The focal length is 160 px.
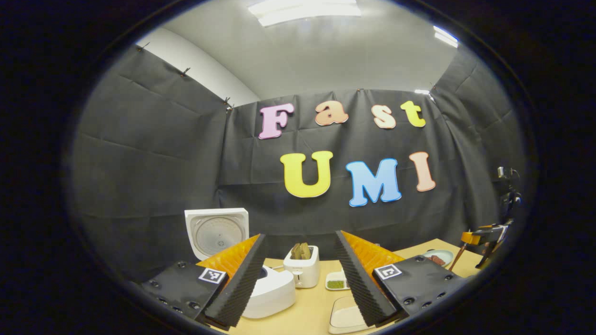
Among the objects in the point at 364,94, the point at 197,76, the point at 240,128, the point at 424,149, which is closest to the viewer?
the point at 424,149

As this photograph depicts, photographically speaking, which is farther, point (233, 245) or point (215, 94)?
point (215, 94)

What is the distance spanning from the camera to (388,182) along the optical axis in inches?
31.88

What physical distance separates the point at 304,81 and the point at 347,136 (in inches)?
93.84

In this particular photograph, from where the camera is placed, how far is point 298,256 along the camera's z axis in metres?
0.553

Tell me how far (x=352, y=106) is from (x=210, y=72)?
7.873 feet

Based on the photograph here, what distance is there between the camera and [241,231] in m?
0.542

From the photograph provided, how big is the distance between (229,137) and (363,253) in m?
1.381

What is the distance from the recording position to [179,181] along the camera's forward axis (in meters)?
0.761

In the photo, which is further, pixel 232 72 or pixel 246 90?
pixel 246 90

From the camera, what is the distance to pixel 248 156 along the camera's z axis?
1.121m

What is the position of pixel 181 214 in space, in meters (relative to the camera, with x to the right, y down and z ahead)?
(-0.744, 0.342, 0.720)

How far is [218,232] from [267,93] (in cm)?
346.8

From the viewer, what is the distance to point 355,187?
0.878m

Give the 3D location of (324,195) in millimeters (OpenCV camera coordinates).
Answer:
(164, 195, 912)

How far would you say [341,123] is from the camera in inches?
40.37

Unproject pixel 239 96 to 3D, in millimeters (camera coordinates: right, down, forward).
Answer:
(-1169, -1605, 2571)

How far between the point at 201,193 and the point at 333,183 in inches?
36.47

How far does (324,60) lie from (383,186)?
8.230 ft

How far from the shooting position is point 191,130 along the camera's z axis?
89.4 centimetres

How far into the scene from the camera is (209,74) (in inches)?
69.04

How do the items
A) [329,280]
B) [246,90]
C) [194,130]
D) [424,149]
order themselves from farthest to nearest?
1. [246,90]
2. [194,130]
3. [424,149]
4. [329,280]

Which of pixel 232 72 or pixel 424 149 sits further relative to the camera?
pixel 232 72
